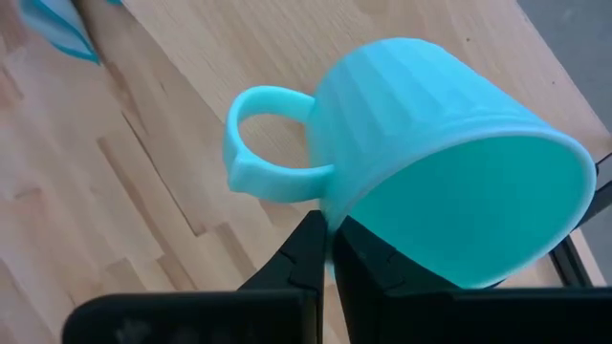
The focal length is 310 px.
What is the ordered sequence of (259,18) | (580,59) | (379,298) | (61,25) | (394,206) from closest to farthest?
(379,298) < (394,206) < (259,18) < (61,25) < (580,59)

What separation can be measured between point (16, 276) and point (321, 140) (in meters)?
0.468

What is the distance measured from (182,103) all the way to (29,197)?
219 millimetres

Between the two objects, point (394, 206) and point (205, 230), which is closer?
point (394, 206)

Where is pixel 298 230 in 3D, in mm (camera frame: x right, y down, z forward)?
(-2, 16, 87)

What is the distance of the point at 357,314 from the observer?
77 millimetres

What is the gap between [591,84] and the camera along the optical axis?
118.7 centimetres

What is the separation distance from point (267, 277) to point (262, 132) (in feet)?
0.512

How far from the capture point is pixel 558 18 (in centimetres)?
115.0

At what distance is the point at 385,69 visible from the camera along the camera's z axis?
11.6 cm

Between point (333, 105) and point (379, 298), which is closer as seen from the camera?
point (379, 298)

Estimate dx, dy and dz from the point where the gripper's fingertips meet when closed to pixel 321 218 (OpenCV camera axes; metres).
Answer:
(-0.006, -0.004, -0.012)

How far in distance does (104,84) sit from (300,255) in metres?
0.384

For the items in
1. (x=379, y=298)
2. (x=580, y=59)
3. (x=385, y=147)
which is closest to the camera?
(x=379, y=298)

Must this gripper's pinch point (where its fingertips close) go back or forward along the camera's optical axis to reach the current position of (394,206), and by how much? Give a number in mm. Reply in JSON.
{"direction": "forward", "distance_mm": 38}

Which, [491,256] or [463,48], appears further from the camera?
[463,48]

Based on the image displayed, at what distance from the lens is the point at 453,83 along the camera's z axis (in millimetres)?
103

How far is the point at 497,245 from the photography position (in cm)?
12.5

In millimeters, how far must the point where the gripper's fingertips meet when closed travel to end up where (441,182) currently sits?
64

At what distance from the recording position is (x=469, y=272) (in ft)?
0.413

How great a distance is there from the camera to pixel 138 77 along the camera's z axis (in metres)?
0.353

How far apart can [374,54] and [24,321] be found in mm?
517

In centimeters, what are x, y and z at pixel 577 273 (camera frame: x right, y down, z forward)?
(33.1, 12.4, 37.7)

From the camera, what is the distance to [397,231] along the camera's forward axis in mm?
143

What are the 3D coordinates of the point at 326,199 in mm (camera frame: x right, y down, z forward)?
(7, 9, 101)

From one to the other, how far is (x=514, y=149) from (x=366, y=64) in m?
0.065

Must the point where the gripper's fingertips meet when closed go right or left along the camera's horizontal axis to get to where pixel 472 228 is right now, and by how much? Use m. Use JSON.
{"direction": "right", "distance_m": 0.061}
